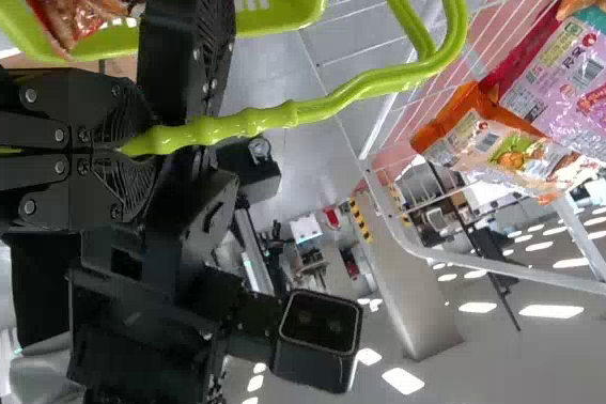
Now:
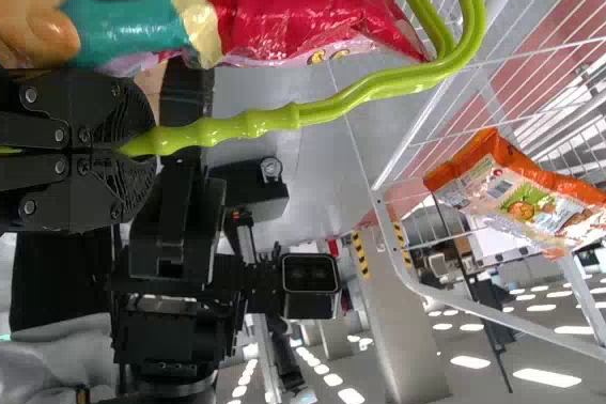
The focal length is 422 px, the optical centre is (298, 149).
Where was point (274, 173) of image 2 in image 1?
[263, 153]
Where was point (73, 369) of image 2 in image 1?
hidden
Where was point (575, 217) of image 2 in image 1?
[564, 160]
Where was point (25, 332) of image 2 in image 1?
[34, 347]
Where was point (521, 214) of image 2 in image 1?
[511, 164]
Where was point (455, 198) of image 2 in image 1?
[444, 157]
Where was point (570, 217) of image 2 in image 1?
[559, 160]
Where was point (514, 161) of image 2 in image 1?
[498, 113]
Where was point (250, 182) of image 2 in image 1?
[241, 164]
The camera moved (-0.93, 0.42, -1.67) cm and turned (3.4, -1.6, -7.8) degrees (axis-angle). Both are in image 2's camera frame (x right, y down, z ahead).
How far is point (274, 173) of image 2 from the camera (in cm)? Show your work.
Same point in image 1: (263, 153)
Lens distortion: small
Without the rotation = (263, 153) rotated by (-3.4, 1.6, 7.8) degrees = (273, 174)
Parallax in x = 273 - 274 = -1 px, too small to triangulate
Depth ~ 270.5 cm
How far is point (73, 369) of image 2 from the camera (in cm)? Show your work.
Same point in image 1: hidden, so can't triangulate
Depth ~ 130.7 cm
